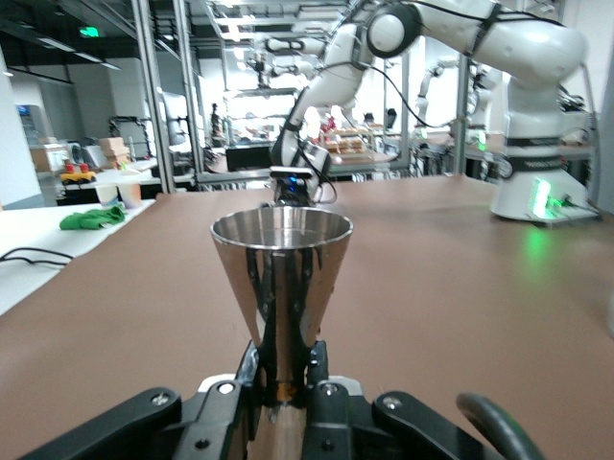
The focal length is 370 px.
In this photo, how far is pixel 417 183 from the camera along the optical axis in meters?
1.39

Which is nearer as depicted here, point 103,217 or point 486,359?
point 486,359

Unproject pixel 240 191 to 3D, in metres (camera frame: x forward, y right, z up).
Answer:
(1.433, -0.268, 0.166)

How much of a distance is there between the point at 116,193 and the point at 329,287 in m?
1.36

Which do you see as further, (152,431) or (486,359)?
(486,359)

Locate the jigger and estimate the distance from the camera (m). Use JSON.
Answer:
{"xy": [280, 260], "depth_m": 0.106}

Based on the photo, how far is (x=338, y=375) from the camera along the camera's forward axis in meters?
0.38

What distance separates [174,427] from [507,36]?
89.6cm

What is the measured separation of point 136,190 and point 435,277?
1.09 meters

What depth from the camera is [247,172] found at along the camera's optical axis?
2010mm

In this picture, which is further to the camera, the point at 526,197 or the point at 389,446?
the point at 526,197

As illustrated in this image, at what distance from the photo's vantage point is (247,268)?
11.0 centimetres

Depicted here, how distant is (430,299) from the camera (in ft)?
1.72

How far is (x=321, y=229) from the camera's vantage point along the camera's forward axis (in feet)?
0.46

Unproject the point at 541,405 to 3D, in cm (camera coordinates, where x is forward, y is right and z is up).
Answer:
(32.6, 20.5, -15.2)

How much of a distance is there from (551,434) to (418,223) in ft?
2.05

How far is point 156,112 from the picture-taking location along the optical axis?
1299 mm

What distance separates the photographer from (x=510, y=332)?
17.18 inches
